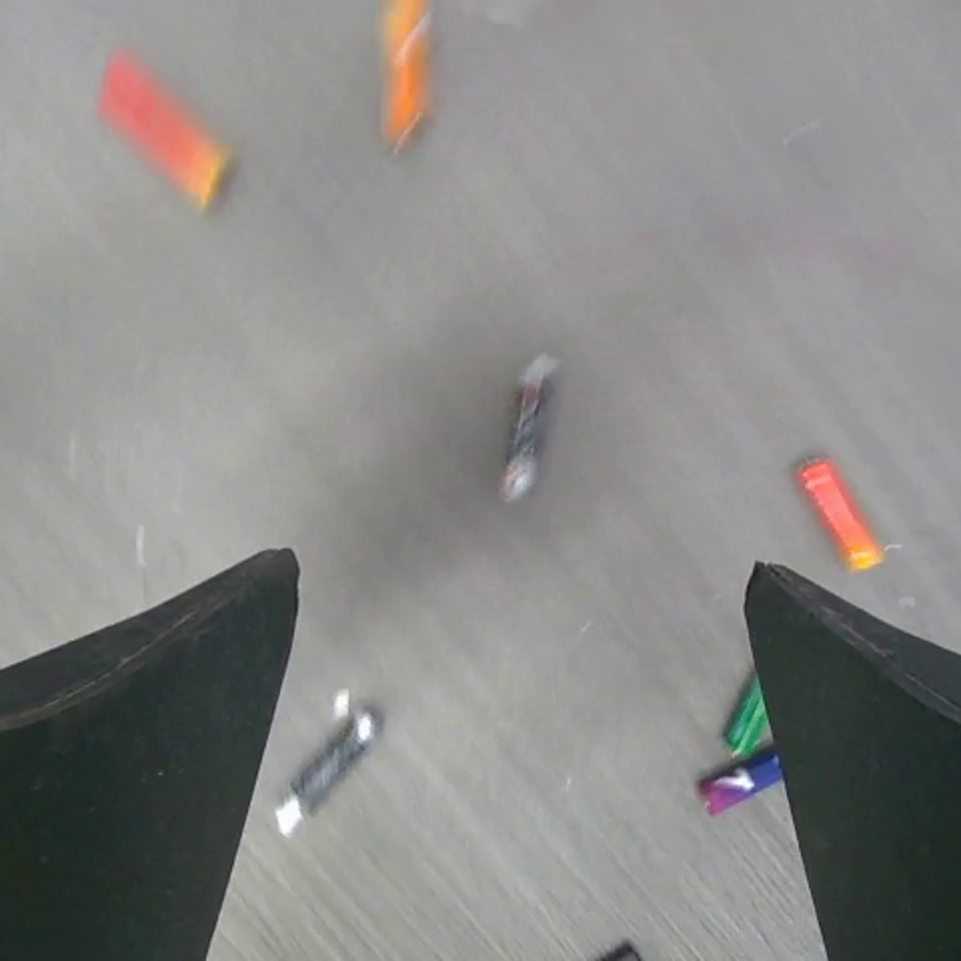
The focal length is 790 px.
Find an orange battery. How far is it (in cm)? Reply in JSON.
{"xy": [137, 105], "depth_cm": 23.4}
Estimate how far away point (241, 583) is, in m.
0.125
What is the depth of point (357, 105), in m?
0.245
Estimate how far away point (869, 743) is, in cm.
9.6
